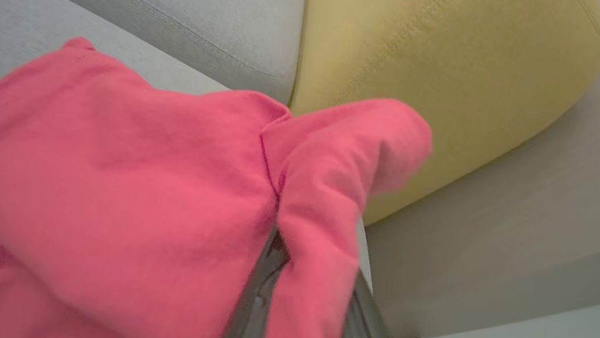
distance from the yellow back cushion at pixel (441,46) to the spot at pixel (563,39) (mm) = 141
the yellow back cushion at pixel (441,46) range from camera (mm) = 341
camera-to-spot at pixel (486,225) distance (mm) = 445
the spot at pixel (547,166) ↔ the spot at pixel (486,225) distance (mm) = 121
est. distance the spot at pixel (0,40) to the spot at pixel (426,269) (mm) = 593
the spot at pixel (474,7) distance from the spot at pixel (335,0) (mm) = 357
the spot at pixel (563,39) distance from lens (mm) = 328
